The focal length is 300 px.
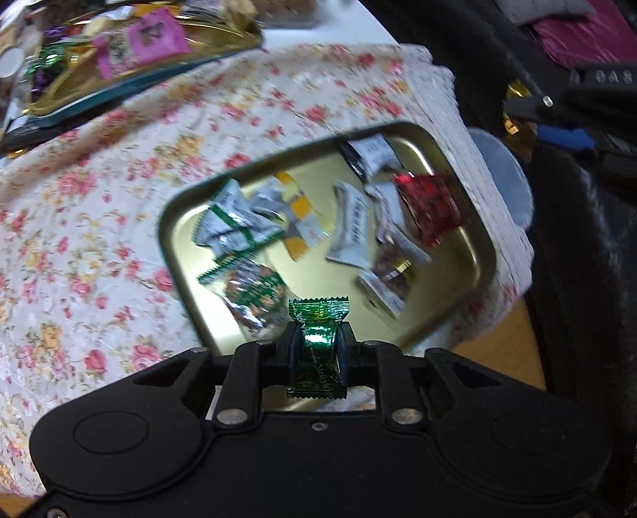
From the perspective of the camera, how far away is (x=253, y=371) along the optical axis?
0.263 feet

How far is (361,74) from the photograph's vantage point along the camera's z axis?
0.339 metres

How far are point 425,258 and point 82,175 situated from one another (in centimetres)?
36.5

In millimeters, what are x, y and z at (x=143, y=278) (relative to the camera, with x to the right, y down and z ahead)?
(-154, 16, 225)

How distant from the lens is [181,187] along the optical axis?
0.825 feet

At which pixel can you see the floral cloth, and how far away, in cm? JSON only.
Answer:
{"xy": [100, 223], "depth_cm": 22.3}

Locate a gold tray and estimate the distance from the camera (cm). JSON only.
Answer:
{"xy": [483, 243], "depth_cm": 30.0}

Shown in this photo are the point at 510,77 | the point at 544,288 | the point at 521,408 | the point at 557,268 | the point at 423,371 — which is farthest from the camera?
the point at 544,288

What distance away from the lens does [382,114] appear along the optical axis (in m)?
0.330

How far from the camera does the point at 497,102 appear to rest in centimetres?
52.4

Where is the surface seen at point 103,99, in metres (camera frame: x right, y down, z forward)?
(-0.229, -0.168, 0.214)

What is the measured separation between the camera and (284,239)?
258 millimetres

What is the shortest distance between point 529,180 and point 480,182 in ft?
1.077

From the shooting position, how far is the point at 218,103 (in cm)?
28.0

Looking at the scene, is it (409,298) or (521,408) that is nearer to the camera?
(521,408)

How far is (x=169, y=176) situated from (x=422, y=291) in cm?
27.4

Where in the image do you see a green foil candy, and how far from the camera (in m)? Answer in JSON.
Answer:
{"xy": [317, 343], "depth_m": 0.129}

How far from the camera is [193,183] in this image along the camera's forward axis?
25.6 cm

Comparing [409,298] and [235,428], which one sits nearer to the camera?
[235,428]

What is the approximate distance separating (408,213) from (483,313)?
14.7 cm
